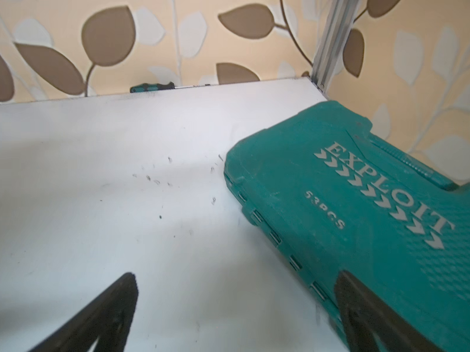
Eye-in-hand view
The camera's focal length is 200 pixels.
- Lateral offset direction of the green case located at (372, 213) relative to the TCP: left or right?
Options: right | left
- right
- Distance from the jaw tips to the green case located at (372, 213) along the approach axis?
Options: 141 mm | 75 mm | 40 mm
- 75 mm
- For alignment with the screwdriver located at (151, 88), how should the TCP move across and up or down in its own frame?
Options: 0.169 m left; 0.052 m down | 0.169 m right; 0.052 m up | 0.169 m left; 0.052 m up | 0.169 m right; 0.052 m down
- 0.169 m left; 0.052 m up
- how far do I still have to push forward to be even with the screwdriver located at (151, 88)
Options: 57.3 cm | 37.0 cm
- 37.0 cm
